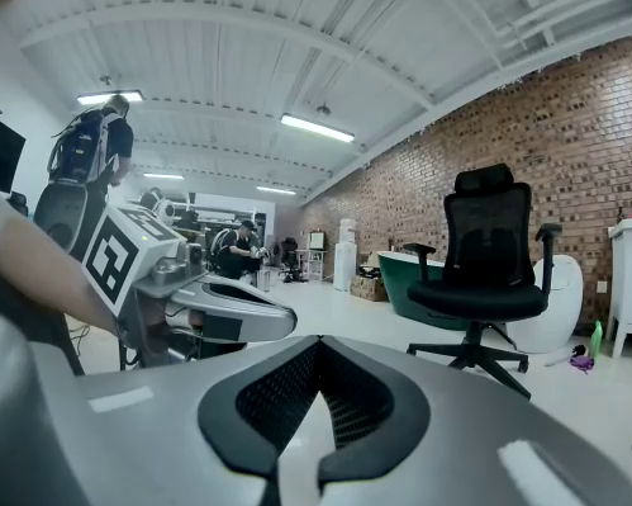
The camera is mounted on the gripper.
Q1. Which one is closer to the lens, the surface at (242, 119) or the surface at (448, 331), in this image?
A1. the surface at (448, 331)

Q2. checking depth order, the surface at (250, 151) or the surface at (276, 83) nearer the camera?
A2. the surface at (276, 83)

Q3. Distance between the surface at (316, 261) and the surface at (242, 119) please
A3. about 3.5 m

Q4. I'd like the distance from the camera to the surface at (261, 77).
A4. about 2.0 m

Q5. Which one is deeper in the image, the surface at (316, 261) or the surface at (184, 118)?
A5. the surface at (316, 261)

